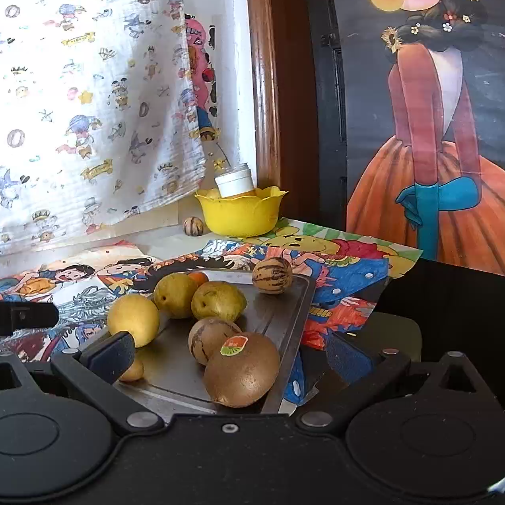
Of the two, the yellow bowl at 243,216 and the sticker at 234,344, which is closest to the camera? the sticker
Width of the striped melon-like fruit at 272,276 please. 5.2 cm
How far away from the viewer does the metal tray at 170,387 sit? 23.5 cm
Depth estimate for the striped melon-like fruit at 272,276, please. 36.9 cm
